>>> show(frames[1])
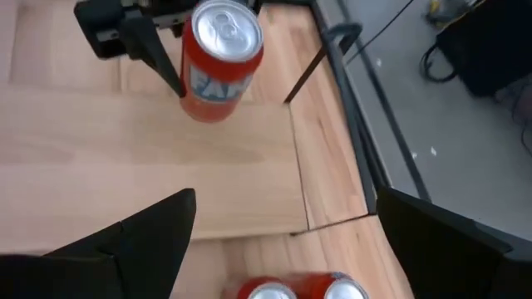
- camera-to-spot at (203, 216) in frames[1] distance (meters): 0.326
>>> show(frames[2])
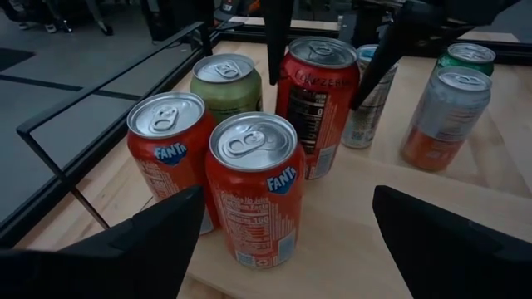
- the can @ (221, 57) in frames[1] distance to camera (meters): 0.191
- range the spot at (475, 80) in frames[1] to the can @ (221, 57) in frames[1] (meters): 2.465
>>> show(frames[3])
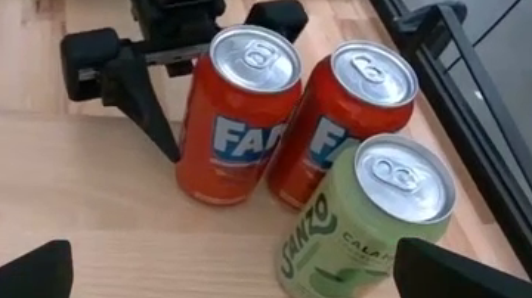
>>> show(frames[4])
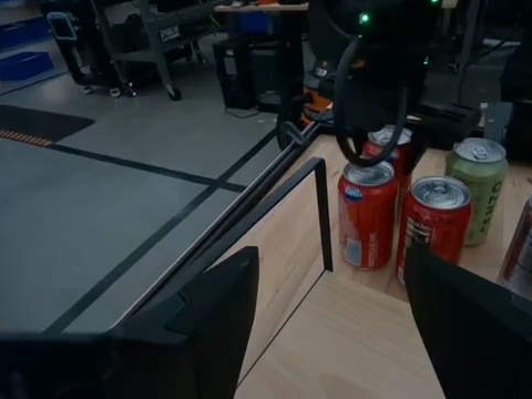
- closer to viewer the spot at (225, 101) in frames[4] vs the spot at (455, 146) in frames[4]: spot at (455, 146) in frames[4]
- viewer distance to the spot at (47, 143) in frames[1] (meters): 0.311
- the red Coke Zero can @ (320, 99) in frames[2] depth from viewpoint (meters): 0.208
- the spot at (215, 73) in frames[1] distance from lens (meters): 0.202
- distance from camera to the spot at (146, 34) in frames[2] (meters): 2.938
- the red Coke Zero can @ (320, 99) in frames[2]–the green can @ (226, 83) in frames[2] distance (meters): 0.079
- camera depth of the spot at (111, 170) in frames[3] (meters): 0.350
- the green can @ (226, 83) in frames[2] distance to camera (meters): 0.224
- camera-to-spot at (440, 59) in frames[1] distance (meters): 2.136
